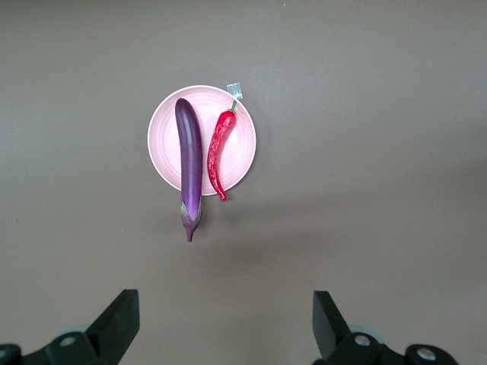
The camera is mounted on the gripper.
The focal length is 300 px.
Input: Looking down the gripper's axis, how far ahead of the tips is the eggplant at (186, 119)? Measure in millimeters. Digits only.
Output: 357
Input: Give the horizontal offset in the image from the fingertips to the red chili. Measure in millimeters. Digits only. Positive means left.
Output: 23
Input: sideways and vertical correction to aim the gripper at the eggplant? Measure in millimeters. Digits only. Use signs: + is left and down.
Output: [92, -145]
Input: How far must the fingertips go to be at the pink plate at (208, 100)? Measure in millimeters. Digits only.
Output: 435
